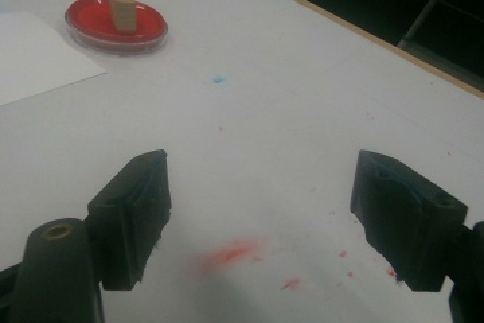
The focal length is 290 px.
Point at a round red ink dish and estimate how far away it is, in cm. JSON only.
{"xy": [94, 32], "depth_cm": 21.9}
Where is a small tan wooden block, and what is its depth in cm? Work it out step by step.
Position in the image: (125, 23)
Edges: (112, 16), (135, 16)
Span in pixels = 135 - 112 = 23 px
Real span ~ 1.6 cm
Distance from the camera = focal length * real span / span in pixels = 290 * 1.6 / 23 = 20.2 cm
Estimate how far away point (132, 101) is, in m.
0.20
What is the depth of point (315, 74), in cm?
29.6
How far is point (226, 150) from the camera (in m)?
0.19
